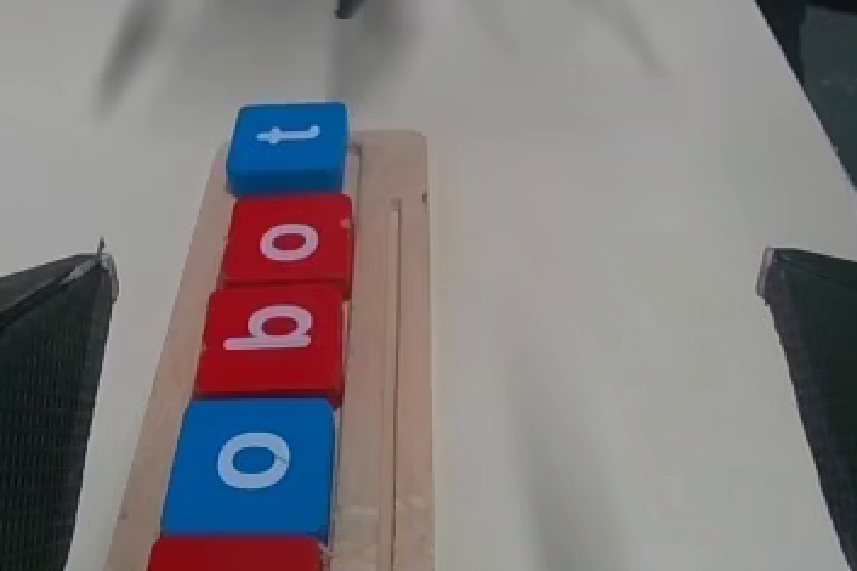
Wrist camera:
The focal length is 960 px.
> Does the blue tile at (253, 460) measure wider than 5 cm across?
No.
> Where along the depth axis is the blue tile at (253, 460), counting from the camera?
Its depth is about 7.3 in.
